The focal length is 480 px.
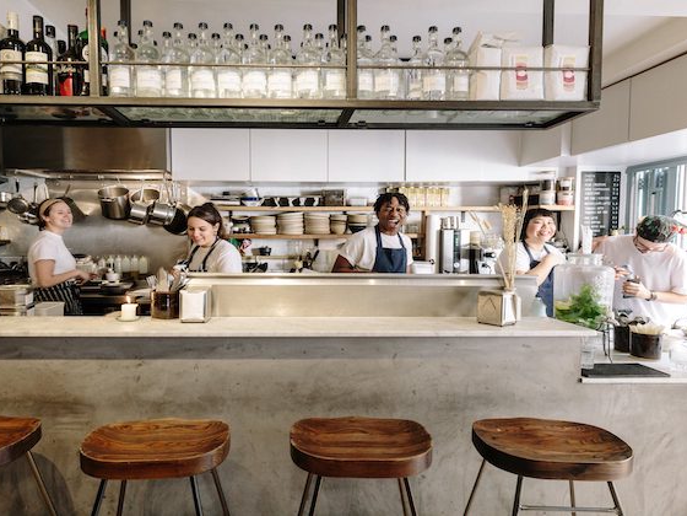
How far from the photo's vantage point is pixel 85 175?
13.9 feet

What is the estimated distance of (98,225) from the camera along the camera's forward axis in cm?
449

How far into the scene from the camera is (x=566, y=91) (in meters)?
2.04

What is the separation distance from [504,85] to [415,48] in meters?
0.39

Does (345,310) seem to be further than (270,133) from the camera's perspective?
No

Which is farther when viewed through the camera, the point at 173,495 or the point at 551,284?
the point at 551,284

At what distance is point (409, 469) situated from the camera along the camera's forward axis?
1.38 m

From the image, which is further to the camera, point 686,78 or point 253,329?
point 686,78

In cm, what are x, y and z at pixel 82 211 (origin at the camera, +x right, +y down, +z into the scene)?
(-253, -45, 445)

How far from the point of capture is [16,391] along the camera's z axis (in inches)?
69.1

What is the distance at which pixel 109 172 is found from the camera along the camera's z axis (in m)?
4.16

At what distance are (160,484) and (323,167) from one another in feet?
10.1

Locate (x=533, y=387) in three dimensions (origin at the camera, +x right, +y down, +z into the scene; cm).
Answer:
(74, 51, 196)

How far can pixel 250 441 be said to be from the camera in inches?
74.0

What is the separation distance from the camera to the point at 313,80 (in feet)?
6.25

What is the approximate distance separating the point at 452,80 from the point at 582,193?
3.12 m

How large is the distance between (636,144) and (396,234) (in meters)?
1.78

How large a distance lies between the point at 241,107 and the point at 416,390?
1.32 m

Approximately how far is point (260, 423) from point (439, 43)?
275 centimetres

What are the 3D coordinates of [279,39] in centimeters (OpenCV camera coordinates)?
(-27, -91, 198)

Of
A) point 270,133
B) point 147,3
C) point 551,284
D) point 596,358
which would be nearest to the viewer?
point 596,358

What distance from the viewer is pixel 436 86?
197 cm

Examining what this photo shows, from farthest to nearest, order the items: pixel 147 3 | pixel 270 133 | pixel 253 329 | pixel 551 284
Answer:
pixel 270 133 → pixel 551 284 → pixel 147 3 → pixel 253 329
